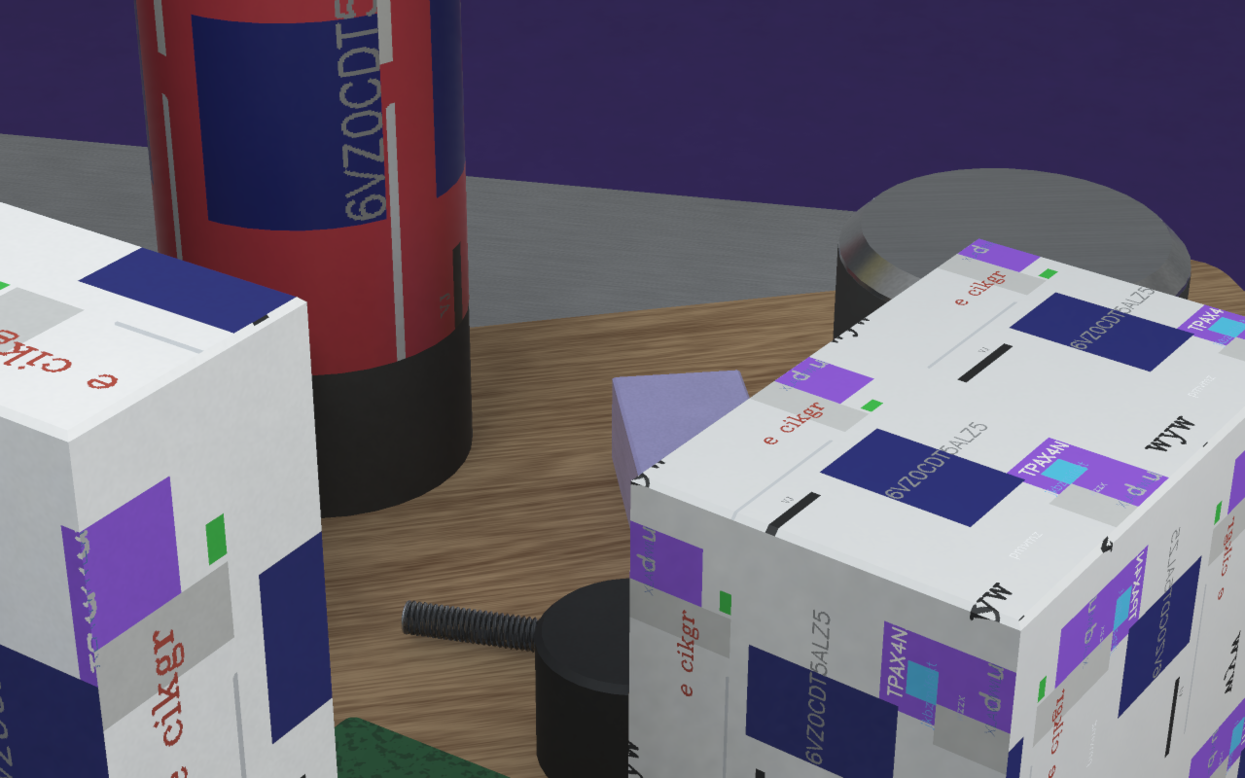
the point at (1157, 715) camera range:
34 cm.
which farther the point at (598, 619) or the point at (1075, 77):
The point at (1075, 77).
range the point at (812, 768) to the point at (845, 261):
16 cm.
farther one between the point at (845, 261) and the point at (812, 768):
The point at (845, 261).
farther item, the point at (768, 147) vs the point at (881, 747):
The point at (768, 147).
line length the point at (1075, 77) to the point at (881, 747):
267 cm.
